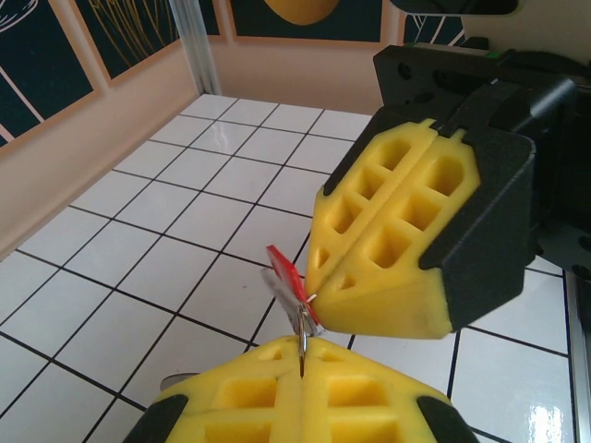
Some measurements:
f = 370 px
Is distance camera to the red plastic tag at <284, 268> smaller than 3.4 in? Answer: No
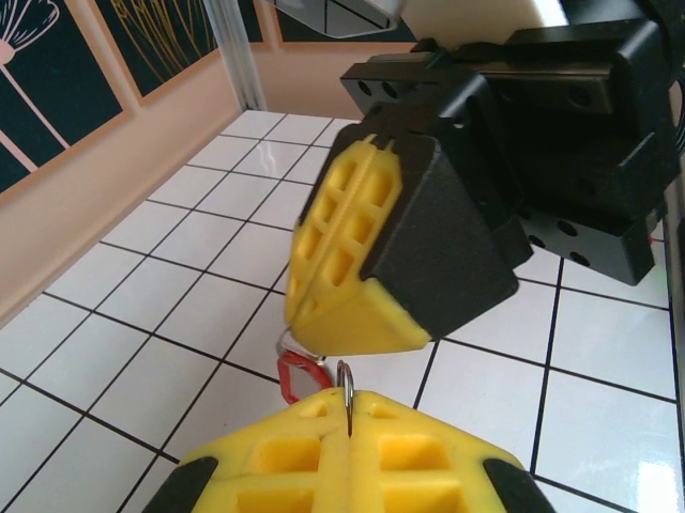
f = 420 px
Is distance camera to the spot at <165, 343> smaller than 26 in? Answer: Yes
